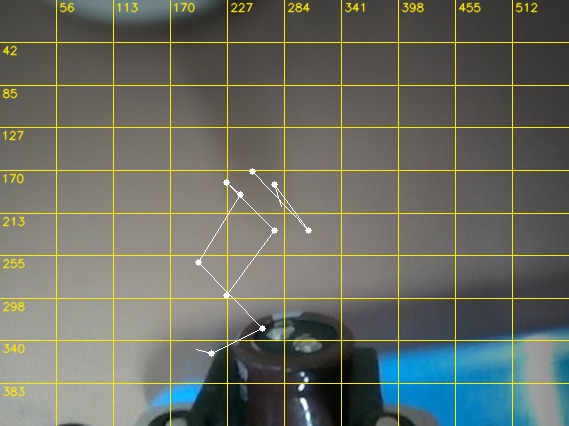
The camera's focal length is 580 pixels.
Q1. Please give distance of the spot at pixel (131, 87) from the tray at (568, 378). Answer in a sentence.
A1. distance from the spot at pixel (131, 87) to the tray at (568, 378) is roughly 25.8 cm

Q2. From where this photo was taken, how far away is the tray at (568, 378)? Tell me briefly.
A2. The depth at the tray at (568, 378) is 28.5 cm.

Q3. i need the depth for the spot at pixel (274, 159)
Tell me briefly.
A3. The spot at pixel (274, 159) sits 27.6 cm from the camera.

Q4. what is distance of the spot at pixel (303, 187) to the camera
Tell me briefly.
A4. The depth of the spot at pixel (303, 187) is 27.8 cm.

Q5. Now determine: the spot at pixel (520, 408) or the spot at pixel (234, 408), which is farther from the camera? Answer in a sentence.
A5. Seen from the camera, of the spot at pixel (520, 408) and the spot at pixel (234, 408) the further one is the spot at pixel (520, 408).

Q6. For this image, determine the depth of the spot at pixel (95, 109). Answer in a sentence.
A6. The photo places the spot at pixel (95, 109) at a depth of 28.2 cm.

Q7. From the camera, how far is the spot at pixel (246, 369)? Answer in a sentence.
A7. The distance from the camera to the spot at pixel (246, 369) is 14.1 cm.

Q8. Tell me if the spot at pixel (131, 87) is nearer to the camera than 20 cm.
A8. Nope

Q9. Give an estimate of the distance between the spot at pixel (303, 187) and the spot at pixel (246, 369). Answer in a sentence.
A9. The distance separating the spot at pixel (303, 187) and the spot at pixel (246, 369) is roughly 14.7 cm.

